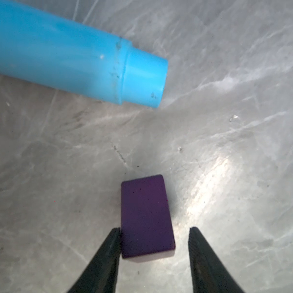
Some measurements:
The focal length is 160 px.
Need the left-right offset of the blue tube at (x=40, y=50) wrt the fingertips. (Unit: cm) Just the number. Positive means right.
-4.9
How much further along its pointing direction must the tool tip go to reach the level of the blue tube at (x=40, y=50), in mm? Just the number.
22
